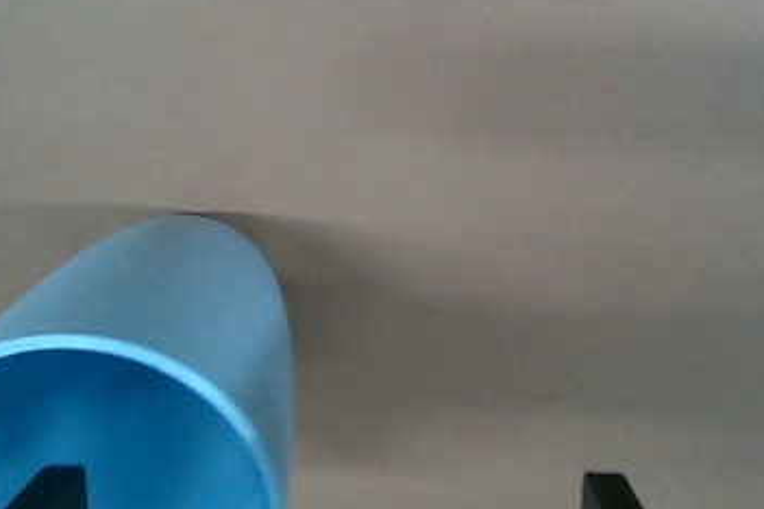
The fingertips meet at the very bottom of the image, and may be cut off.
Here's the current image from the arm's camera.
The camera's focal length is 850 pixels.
how far to the light-blue cup at (201,440) from the fingertips
Use cm. Return JSON. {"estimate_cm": 8.8}
